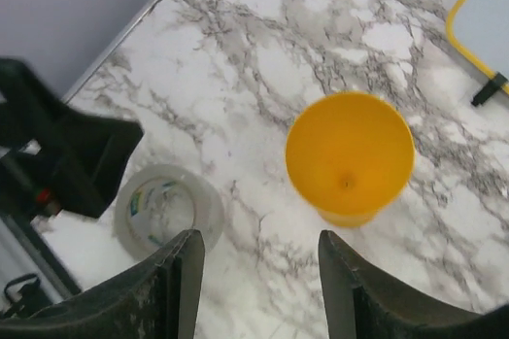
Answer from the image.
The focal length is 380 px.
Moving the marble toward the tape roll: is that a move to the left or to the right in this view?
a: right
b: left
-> b
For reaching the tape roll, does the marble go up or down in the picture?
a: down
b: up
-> a
